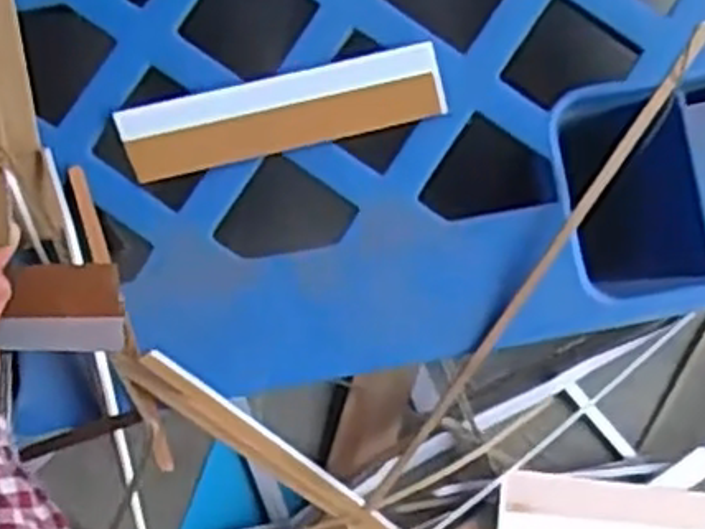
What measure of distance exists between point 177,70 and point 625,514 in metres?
0.404

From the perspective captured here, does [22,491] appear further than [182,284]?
No

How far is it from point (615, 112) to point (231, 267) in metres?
0.234

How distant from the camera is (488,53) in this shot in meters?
0.576

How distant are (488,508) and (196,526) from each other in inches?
7.64

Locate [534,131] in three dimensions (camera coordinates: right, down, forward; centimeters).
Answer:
(10.2, -7.5, 58.2)

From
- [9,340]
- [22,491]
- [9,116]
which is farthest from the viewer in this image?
[9,116]

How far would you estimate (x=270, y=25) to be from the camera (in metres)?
0.668

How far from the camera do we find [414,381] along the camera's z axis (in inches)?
27.98

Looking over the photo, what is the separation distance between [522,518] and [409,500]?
0.074 m

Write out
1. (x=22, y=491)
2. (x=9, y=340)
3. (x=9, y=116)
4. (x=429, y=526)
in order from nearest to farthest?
(x=22, y=491)
(x=9, y=340)
(x=9, y=116)
(x=429, y=526)

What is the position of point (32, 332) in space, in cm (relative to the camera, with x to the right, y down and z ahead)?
(-15.6, 3.3, 49.4)

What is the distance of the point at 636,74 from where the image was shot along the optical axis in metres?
0.583

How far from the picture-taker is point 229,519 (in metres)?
0.698

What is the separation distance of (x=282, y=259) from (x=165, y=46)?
0.449 ft

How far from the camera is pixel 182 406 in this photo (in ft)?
1.838

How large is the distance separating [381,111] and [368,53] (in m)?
0.034

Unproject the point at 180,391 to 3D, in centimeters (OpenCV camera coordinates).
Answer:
(-9.4, 6.9, 55.7)

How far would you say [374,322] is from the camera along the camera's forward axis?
582 millimetres

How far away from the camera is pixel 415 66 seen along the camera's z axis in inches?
22.50

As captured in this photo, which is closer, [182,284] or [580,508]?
[182,284]

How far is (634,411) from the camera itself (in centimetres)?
72.9

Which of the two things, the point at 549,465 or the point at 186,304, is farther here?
the point at 549,465
